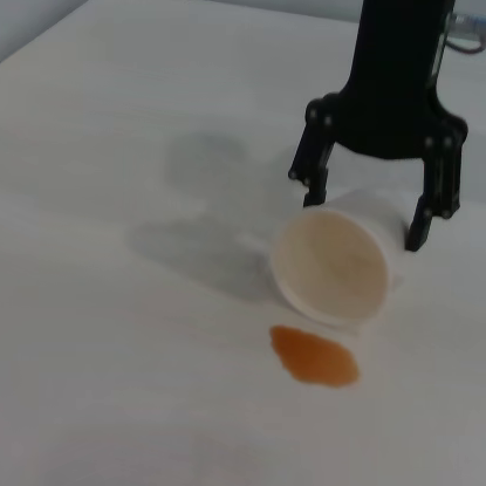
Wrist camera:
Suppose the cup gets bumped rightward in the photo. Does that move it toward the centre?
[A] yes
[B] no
[B]
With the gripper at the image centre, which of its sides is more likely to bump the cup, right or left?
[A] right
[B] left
[A]
